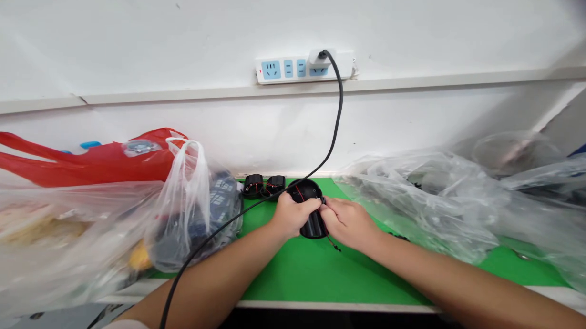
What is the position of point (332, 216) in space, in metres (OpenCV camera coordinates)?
(0.063, 0.111, 0.238)

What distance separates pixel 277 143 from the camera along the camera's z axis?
0.447 meters

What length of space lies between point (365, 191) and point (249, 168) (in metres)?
0.383

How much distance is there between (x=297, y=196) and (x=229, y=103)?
0.330m

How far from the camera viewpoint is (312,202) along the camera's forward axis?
25.1 centimetres

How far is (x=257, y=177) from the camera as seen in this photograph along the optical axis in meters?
0.487

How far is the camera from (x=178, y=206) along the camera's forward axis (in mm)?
235

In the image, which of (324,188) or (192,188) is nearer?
(192,188)

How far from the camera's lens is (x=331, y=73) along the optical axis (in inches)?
11.68

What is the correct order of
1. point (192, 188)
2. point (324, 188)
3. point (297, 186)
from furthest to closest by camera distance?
point (324, 188), point (297, 186), point (192, 188)

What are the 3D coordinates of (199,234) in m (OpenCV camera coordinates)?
(-0.139, 0.139, 0.221)

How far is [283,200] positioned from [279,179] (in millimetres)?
195

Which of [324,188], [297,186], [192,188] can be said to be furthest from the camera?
[324,188]

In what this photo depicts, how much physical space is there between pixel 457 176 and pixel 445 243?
8.05 inches

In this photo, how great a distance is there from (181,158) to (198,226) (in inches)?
5.54

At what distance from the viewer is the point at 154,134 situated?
40.2 centimetres

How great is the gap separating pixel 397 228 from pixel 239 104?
51.3 cm

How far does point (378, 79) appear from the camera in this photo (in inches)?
12.76

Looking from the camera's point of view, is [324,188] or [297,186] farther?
[324,188]

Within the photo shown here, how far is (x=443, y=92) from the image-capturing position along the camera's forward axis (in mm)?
362

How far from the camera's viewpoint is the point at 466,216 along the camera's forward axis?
27.0 centimetres

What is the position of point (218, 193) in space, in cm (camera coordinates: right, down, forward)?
(-16.7, 8.7, 33.8)
